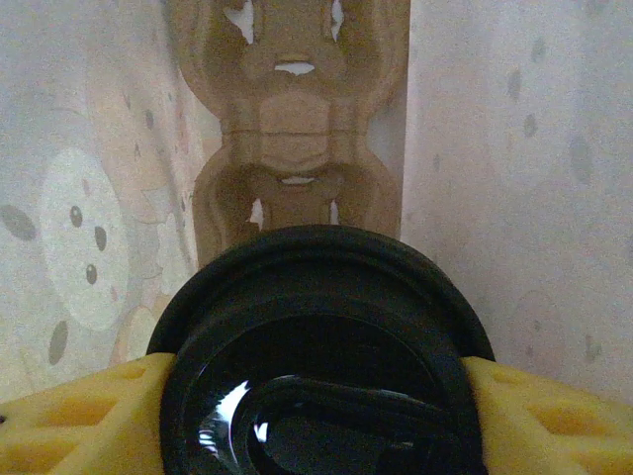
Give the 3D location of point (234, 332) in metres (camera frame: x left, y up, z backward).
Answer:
(0.016, -0.019, -0.078)

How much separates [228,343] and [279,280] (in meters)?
0.02

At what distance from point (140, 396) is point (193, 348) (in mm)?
12

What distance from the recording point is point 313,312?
0.08 m

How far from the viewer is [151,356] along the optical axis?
0.289 ft

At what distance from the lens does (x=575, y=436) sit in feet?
0.20

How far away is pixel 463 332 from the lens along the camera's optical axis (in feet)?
0.31

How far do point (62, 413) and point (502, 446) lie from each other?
8.2 cm

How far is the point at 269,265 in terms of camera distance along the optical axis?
0.09 metres

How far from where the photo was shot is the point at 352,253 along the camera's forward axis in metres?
0.09

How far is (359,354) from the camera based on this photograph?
0.08 metres

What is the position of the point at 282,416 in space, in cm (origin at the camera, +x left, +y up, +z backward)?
(0.7, -3.7, -8.1)

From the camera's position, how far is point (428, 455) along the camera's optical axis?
7.9 cm

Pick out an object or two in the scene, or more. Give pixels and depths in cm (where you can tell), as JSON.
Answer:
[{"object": "brown cardboard cup carrier", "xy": [297, 119]}, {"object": "black-lidded coffee cup", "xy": [321, 346], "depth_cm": 7.9}]
